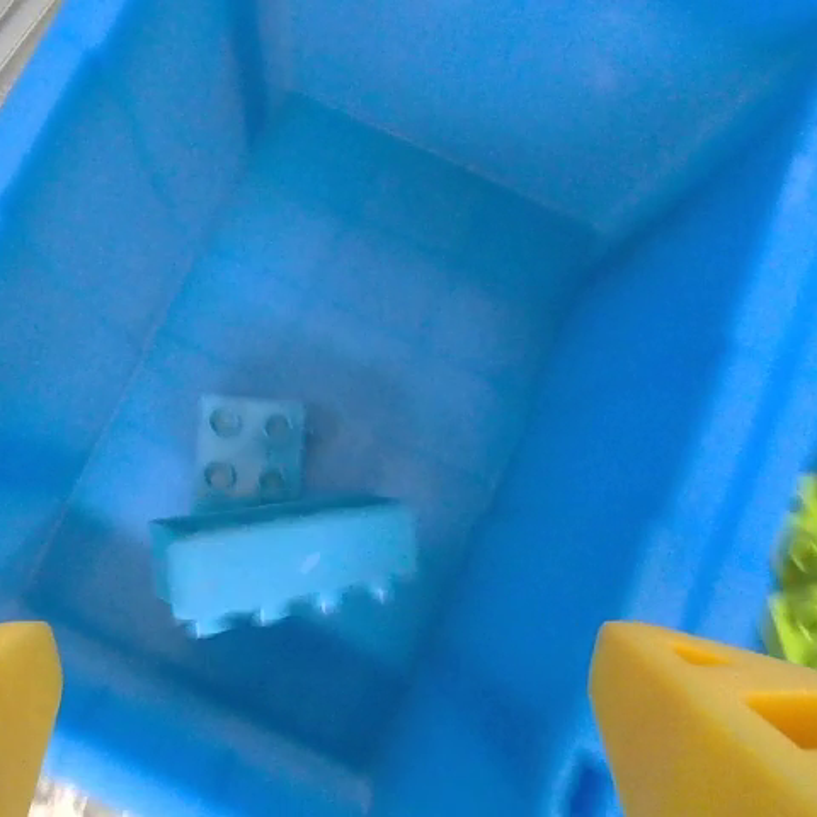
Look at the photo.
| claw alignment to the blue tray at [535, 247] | right by 7.5 cm / up by 2.2 cm |
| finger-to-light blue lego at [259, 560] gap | 7.3 cm |
